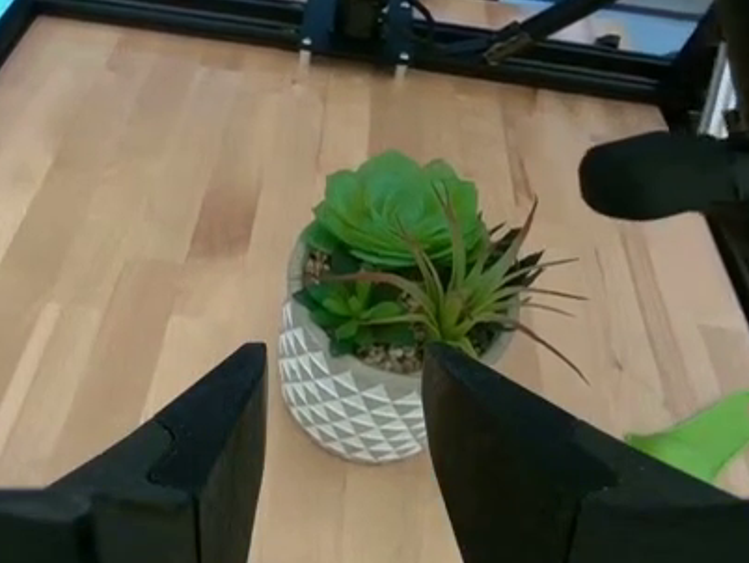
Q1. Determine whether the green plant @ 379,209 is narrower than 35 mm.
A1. No.

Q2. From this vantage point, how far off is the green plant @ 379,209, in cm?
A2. 32.9 cm.

